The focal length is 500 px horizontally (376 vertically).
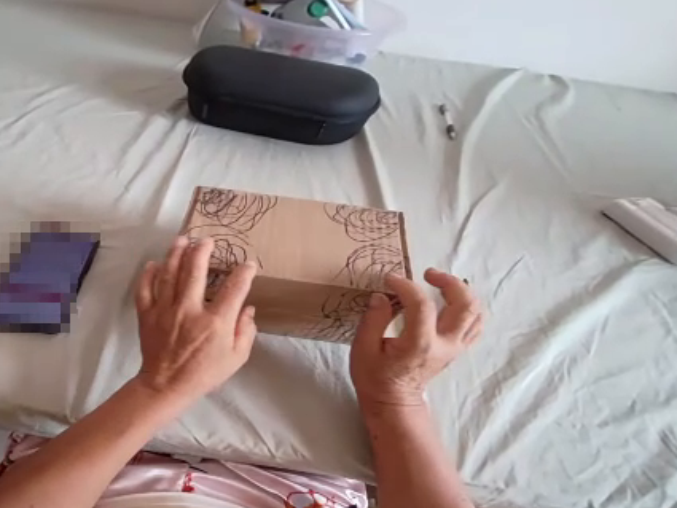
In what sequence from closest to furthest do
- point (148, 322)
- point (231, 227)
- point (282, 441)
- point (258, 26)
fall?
point (148, 322), point (282, 441), point (231, 227), point (258, 26)

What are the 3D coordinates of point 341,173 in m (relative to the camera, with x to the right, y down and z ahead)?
(-0.003, -0.148, 0.781)

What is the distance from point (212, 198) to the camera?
18.87 inches

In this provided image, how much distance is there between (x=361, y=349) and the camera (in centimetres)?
41.0

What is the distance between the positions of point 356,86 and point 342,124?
6.4cm

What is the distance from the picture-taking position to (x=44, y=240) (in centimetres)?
48.7

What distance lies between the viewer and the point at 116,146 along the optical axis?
2.290 feet

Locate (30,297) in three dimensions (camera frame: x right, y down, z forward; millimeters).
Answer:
(-279, 49, 407)

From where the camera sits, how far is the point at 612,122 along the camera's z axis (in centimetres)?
120.0

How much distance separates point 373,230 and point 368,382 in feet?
0.605

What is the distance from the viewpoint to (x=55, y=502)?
261mm

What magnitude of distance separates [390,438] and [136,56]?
98.7cm

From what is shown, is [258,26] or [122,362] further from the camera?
[258,26]

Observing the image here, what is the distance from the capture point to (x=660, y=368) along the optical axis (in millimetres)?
622

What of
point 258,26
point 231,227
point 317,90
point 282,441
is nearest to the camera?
point 282,441

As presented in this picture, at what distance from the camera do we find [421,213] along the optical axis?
0.742m

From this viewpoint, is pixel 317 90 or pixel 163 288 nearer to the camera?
pixel 163 288

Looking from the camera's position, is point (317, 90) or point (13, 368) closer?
point (13, 368)

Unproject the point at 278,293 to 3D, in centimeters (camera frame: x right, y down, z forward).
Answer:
(-4.8, 4.3, 41.7)

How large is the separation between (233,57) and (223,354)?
0.611 meters

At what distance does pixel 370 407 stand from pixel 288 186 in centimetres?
43.4

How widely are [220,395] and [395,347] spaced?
0.158m

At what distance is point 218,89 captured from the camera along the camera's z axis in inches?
29.66
